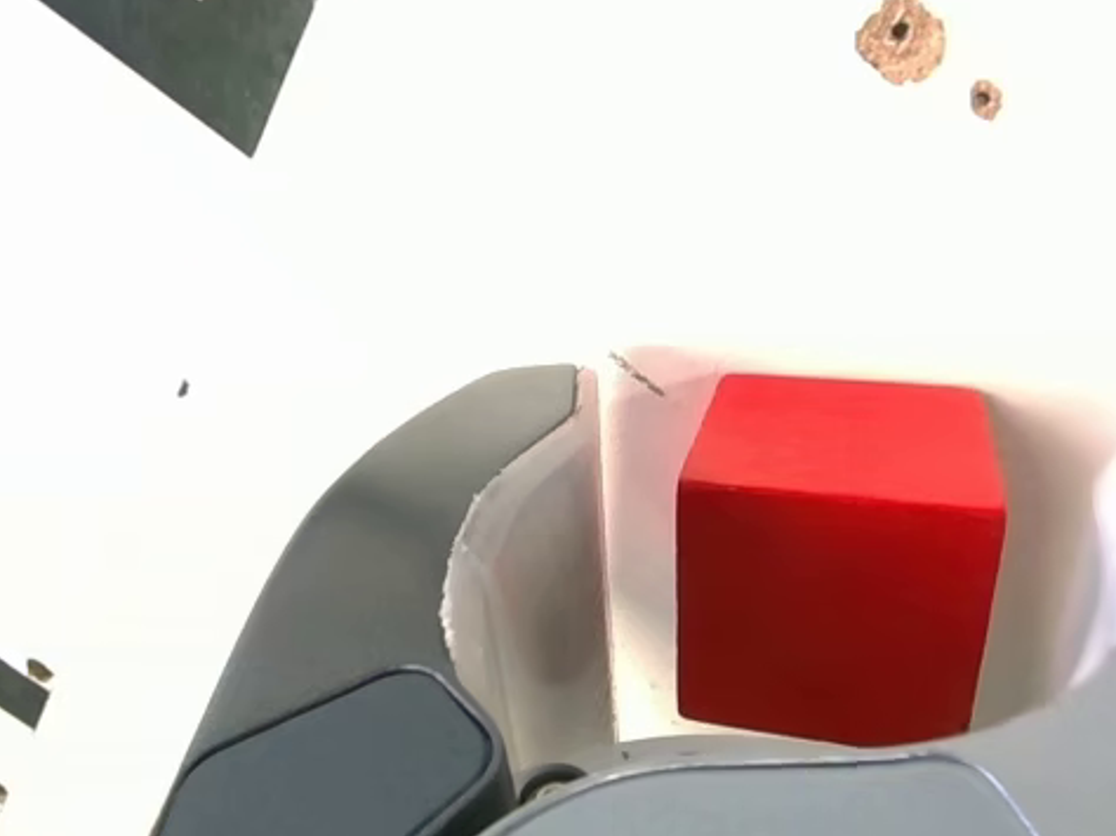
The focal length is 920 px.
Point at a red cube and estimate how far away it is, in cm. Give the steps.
Position in the image: (841, 505)
Edges: (677, 553), (996, 571)
Span in the image = sqrt((996 - 677)**2 + (571 - 553)**2) = 320 px
Actual span ~ 3.9 cm
Depth = focal length * actual span / span in the image = 920 * 3.9 / 320 = 11.2 cm
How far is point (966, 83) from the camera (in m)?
0.13
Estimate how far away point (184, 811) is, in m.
0.07
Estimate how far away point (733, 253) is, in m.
0.14
